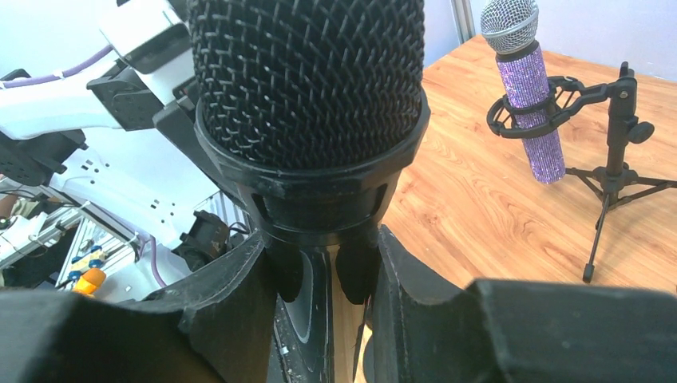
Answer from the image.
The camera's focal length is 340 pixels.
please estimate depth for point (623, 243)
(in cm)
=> 41 cm, roughly.
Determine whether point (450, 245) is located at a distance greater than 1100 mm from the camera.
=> no
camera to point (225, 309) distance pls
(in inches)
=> Roughly 3 in from the viewpoint.
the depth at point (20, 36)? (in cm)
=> About 60 cm.
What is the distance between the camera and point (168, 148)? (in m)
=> It's roughly 0.80 m from the lens.
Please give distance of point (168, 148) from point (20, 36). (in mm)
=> It's about 312 mm.
